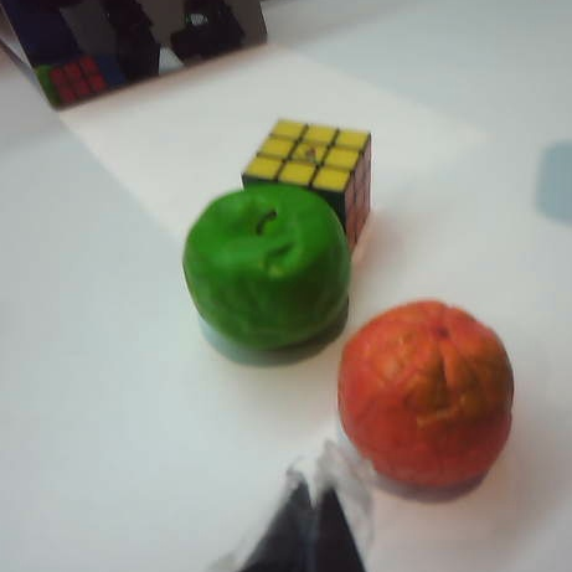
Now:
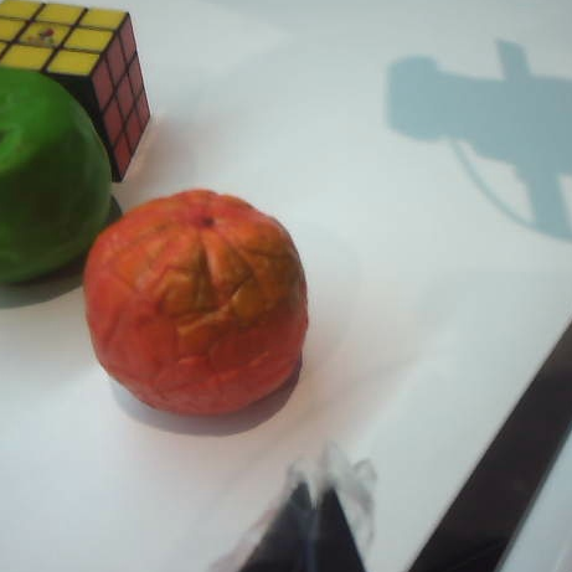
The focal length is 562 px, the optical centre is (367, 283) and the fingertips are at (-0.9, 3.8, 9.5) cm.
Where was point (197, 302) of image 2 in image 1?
[434, 400]
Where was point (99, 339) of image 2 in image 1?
[352, 416]
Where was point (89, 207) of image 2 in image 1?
[337, 298]
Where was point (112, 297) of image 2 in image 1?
[369, 387]
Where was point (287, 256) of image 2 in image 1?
[504, 367]
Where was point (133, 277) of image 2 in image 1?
[387, 374]
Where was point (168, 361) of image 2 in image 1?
[405, 443]
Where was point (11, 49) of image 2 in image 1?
[286, 166]
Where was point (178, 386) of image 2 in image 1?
[408, 462]
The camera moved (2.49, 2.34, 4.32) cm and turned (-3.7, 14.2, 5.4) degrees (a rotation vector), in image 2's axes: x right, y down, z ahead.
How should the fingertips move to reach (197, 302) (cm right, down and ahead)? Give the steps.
Same point in image 1: (434, 400)
Lens distortion: small
Without the rotation = (434, 400) rotated by (3.7, -14.2, -5.4) degrees = (303, 362)
Shift in x = 303 - 197 = 106 px
Pixels from centre = 303 - 367 = -64 px
Depth = (focal length * move right - pixels from centre * move ahead) / shift = (562 * 2.49 - (-64) * 4.32) / 106 = (1399.38 - (-276.48)) / 106 = 1675.86 / 106 = 15.8 cm
Right of the camera = (x - centre x) * depth / focal length = (197 - 367) * 15.8 / 562 = -4.8 cm
Down from the camera = (y - centre y) * depth / focal length = (302 - 283) * 15.8 / 562 = 0.5 cm
From the fingertips = (right, down, depth) - fingertips = (-4.8, 0.5, 15.8) - (-0.9, 3.8, 9.5) = (-3.9, -3.3, 6.3) cm
Would closing now pinch that exact spot? no
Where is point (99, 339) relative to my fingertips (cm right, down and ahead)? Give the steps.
Same point in image 1: (352, 416)
Lens distortion: small
Without the rotation = (352, 416) rotated by (3.7, -14.2, -5.4) degrees = (221, 390)
Shift in x = 221 - 99 = 122 px
Pixels from centre = 221 - 367 = -146 px
Depth = (focal length * move right - pixels from centre * move ahead) / shift = (562 * 2.49 - (-146) * 4.32) / 122 = (1399.38 - (-630.72)) / 122 = 2030.1 / 122 = 16.6 cm
Right of the camera = (x - centre x) * depth / focal length = (99 - 367) * 16.6 / 562 = -7.9 cm
Down from the camera = (y - centre y) * depth / focal length = (339 - 283) * 16.6 / 562 = 1.7 cm
From the fingertips = (right, down, depth) - fingertips = (-7.9, 1.7, 16.6) - (-0.9, 3.8, 9.5) = (-7.0, -2.1, 7.1) cm
Would closing now pinch that exact spot? no
